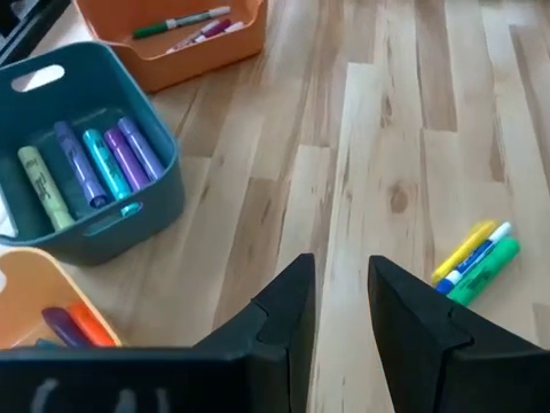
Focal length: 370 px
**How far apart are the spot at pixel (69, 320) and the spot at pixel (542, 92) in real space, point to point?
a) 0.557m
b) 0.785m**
a

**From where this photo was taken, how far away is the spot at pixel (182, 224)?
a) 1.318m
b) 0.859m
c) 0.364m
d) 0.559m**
c

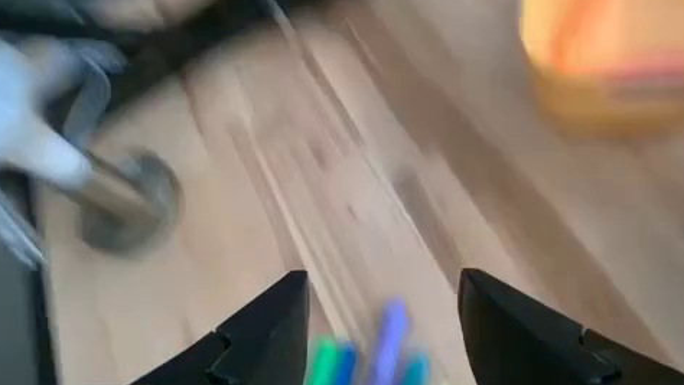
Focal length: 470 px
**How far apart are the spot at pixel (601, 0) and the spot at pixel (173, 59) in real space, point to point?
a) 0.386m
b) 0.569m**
a

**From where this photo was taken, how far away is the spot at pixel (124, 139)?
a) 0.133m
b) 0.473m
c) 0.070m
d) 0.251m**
b

